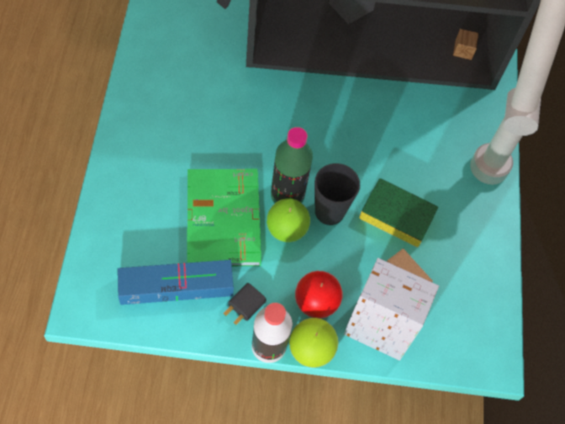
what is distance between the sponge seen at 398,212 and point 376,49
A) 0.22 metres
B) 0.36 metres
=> B
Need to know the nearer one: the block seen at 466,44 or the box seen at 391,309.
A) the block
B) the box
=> B
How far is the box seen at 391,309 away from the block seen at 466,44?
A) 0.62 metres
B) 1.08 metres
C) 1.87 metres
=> A
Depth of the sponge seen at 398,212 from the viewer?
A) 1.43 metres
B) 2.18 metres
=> A
